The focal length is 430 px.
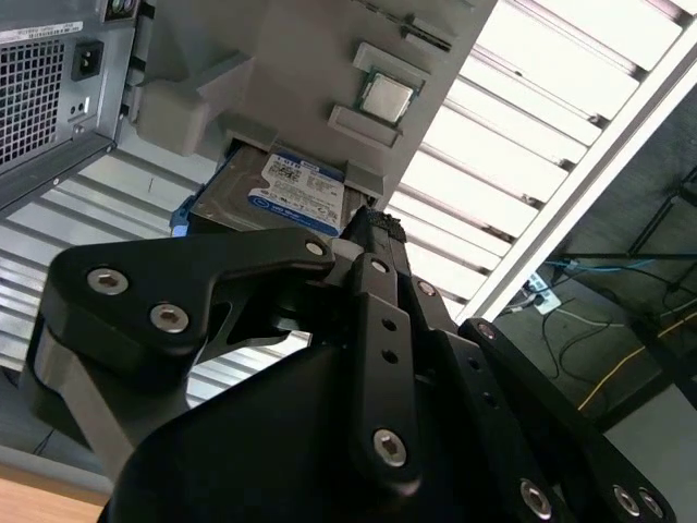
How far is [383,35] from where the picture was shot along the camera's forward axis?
307 millimetres

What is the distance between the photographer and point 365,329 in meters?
0.088

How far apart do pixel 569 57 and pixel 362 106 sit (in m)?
0.157

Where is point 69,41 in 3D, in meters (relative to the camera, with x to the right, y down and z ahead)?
(-0.174, -0.136, 0.267)

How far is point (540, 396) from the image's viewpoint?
0.326 feet

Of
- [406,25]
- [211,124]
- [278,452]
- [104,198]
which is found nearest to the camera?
[278,452]

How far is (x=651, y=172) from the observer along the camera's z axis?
1198 mm

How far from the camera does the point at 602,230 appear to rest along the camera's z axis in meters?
1.298

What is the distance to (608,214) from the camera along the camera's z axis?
1.270 meters

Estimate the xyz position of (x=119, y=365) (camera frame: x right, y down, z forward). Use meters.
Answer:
(-0.036, 0.017, 0.068)

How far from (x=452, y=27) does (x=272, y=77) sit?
0.135 m

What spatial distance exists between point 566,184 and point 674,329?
143.7 centimetres

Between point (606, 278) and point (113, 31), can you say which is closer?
point (113, 31)

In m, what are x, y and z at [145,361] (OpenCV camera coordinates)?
(-0.031, 0.016, 0.066)

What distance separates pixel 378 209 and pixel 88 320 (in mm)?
324

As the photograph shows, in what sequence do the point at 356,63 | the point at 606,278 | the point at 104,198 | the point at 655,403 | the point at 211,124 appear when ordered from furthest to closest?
the point at 655,403 > the point at 606,278 > the point at 104,198 > the point at 211,124 > the point at 356,63

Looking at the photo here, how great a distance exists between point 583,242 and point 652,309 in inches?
14.58

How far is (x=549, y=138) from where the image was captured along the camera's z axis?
1.150ft

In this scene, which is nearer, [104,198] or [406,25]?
[406,25]

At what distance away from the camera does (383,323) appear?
9.5 cm

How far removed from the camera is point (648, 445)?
5.144 feet

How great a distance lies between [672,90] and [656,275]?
4.135ft

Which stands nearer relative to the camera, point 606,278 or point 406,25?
point 406,25
